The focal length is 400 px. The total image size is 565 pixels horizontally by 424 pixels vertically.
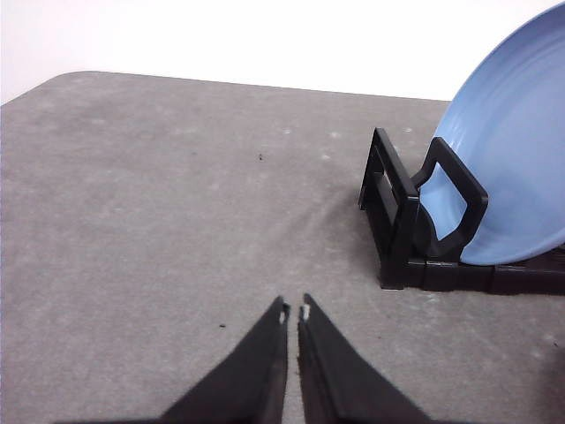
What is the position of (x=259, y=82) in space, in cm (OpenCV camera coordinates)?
(-6.0, -22.6, 70.5)

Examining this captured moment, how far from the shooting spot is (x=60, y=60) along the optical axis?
699 millimetres

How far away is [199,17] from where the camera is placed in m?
0.652

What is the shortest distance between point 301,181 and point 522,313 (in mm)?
233

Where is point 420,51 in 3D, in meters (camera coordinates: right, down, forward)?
(0.209, -0.264, 0.665)

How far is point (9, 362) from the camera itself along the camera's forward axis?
0.731 feet

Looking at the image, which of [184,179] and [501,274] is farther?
[184,179]

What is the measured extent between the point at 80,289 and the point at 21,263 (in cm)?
5.6

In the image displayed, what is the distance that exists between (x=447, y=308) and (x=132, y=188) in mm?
297

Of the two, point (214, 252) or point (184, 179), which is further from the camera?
point (184, 179)

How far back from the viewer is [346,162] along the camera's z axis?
1.570ft

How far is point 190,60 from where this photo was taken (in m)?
0.691

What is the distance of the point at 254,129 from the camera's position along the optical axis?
0.540 m

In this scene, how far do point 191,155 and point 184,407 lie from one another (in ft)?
1.349

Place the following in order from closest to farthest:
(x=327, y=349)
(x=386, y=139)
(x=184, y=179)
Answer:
(x=327, y=349) → (x=386, y=139) → (x=184, y=179)

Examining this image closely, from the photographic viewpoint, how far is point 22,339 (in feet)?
0.775

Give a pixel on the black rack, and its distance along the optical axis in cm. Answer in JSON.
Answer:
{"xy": [403, 224], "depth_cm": 27.1}

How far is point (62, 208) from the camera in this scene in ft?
1.154
